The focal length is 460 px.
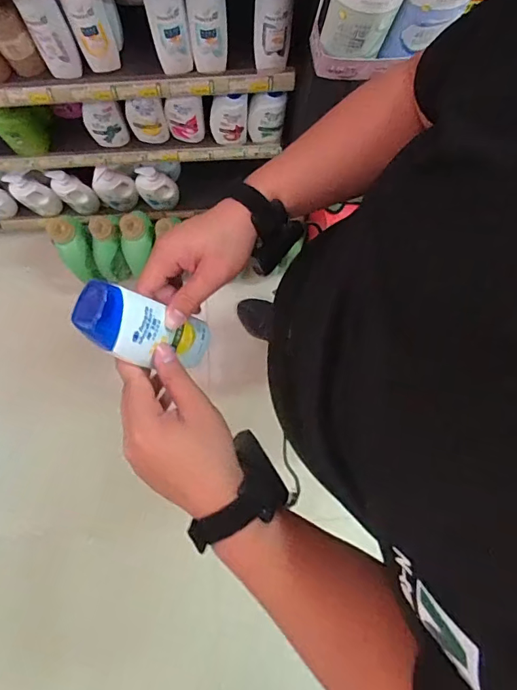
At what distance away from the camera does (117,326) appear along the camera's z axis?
394mm

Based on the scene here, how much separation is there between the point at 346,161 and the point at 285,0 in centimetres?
40.6

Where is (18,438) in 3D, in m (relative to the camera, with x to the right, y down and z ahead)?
(-0.956, 0.311, 1.952)

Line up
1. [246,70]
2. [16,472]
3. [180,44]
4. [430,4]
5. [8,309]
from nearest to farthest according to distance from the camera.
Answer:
[430,4] < [180,44] < [246,70] < [8,309] < [16,472]

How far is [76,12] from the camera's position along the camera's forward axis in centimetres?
61.4

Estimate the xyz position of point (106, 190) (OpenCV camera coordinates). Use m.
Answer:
(-0.420, -0.443, 1.183)

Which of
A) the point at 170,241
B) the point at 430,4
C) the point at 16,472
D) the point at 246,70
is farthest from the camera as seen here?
the point at 16,472

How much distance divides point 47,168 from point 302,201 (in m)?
0.92

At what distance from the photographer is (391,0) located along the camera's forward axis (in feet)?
1.60

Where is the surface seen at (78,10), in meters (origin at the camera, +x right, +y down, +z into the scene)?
(-0.290, -0.540, 0.609)

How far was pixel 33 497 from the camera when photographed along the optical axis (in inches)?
74.37

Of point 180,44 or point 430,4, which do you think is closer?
point 430,4

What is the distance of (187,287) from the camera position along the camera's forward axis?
1.417 ft

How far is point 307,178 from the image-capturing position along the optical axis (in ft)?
1.39

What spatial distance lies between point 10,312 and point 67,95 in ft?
3.62

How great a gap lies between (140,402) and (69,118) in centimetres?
90.7

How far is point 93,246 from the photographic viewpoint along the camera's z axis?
1.25m

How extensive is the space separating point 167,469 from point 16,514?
1769 millimetres

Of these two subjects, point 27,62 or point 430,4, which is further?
point 27,62

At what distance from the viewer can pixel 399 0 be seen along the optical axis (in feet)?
1.61

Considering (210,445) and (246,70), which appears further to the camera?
(246,70)

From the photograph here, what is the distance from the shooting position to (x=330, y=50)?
0.58 meters

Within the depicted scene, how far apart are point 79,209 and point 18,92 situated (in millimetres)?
526
